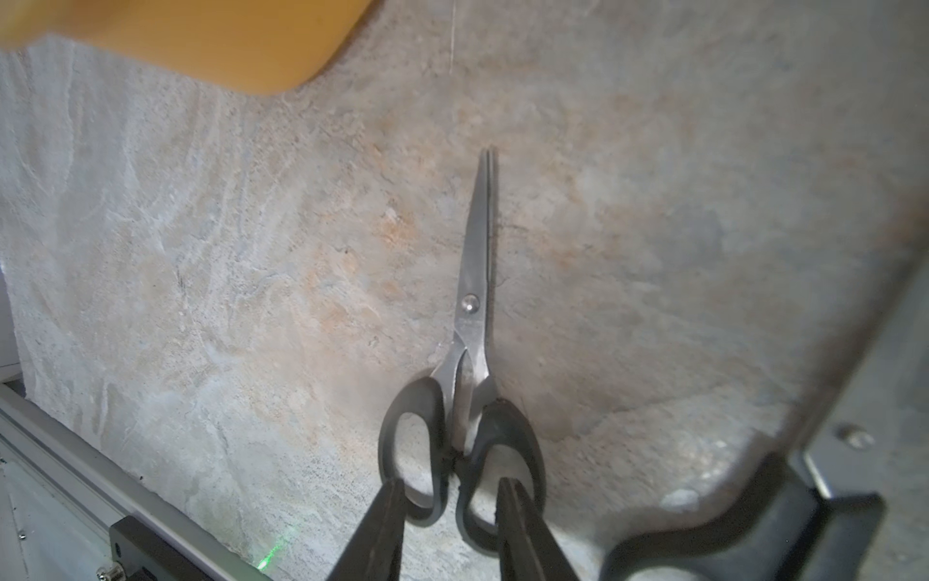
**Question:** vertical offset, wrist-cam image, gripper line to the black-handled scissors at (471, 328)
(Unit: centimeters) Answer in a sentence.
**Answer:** Jog 3.6 cm up.

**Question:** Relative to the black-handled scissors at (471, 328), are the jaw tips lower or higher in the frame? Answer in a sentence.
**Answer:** The jaw tips are lower in the frame.

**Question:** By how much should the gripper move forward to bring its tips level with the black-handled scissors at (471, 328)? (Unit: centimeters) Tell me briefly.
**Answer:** 2.4 cm or so.

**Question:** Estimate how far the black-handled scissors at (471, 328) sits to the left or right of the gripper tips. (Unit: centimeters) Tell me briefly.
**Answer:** 0.5 cm right or so.

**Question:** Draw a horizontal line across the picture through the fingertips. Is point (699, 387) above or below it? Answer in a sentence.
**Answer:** In the picture, point (699, 387) is above the fingertips.

